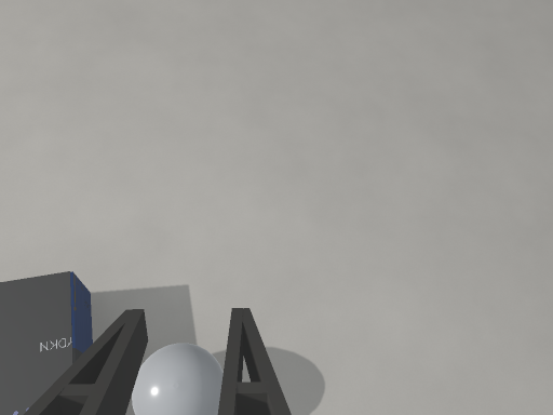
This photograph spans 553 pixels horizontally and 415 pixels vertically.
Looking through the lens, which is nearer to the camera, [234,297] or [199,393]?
[199,393]

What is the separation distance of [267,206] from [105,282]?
103 millimetres

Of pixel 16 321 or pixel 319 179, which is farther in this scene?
pixel 319 179

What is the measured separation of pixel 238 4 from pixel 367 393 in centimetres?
29.5

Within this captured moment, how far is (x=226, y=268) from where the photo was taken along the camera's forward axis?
0.270 meters

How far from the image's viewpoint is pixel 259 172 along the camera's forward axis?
0.990 ft

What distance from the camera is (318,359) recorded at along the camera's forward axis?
25.3 centimetres

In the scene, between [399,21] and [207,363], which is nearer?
[207,363]

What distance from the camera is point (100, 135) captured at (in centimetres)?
30.2

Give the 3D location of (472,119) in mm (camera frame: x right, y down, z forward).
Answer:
(142, -64, 341)

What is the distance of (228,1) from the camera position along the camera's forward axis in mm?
370

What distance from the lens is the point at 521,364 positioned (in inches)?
10.36

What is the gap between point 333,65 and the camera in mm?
351

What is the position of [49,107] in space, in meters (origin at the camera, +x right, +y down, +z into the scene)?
(-0.149, -0.065, 0.307)

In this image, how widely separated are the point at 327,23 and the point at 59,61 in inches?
7.90

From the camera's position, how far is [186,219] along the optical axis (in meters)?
0.281

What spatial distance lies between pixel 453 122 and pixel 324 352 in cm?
19.1

